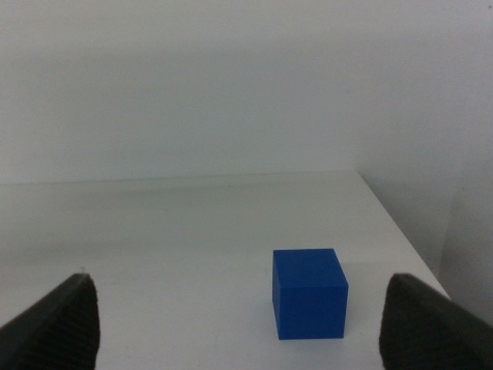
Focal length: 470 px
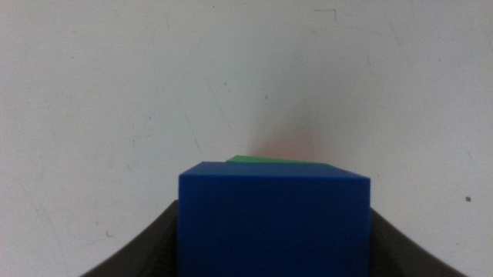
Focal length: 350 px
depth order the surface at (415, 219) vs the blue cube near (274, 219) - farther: surface at (415, 219)
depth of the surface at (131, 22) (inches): 9.6
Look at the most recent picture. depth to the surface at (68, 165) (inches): 9.3
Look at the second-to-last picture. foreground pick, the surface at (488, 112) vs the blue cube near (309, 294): blue cube near (309, 294)
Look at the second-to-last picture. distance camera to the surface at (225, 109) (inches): 24.4
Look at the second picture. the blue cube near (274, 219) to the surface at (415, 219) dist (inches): 7.2
